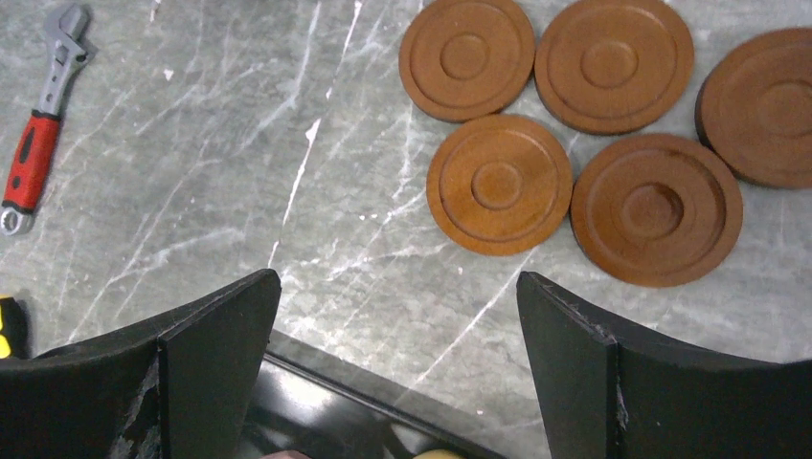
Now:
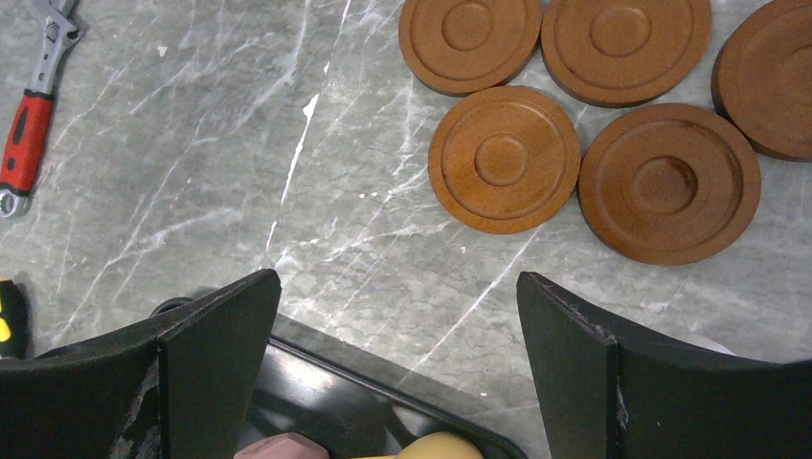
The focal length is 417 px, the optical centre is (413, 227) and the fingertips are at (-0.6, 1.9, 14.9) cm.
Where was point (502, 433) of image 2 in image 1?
[498, 451]
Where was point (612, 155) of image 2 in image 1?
[602, 181]
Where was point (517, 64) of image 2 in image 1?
[512, 93]
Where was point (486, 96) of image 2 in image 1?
[483, 123]
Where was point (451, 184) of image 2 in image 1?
[448, 207]
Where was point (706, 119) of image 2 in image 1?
[690, 148]
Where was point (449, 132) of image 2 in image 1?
[447, 157]
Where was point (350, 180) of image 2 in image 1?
[350, 202]
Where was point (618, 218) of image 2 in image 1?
[608, 241]
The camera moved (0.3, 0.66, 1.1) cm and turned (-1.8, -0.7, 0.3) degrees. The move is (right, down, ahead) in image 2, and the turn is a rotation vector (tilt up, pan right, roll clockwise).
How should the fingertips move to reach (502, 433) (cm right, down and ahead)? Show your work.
In image 1: (498, 451)
Lens distortion: small
Corrected for the turn = (498, 451) rotated by (1.8, 0.7, -0.3) degrees = (503, 434)
Parallax in x = 503 - 502 = 1 px, too small to triangulate
Depth by eye ≈ 30.2 cm
Right of the camera ≈ 6.5 cm
Down from the camera ≈ 15.1 cm
From the fingertips = (right, down, depth) - fingertips = (6.5, 15.1, 30.2) - (-0.6, 1.9, 14.9) = (7.1, 13.2, 15.3) cm
Between the fingers? no
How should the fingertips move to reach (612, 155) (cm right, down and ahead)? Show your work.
In image 1: (602, 181)
Lens distortion: small, but there's too little parallax to triangulate reliably
Depth by eye ≈ 28.7 cm
Right of the camera = (x - centre x) · depth / focal length = (612 - 413) · 28.7 / 417 = 13.7 cm
Down from the camera = (y - centre y) · depth / focal length = (155 - 227) · 28.7 / 417 = -5.0 cm
From the fingertips = (right, down, depth) - fingertips = (13.7, -5.0, 28.7) - (-0.6, 1.9, 14.9) = (14.3, -6.9, 13.8) cm
Between the fingers? no
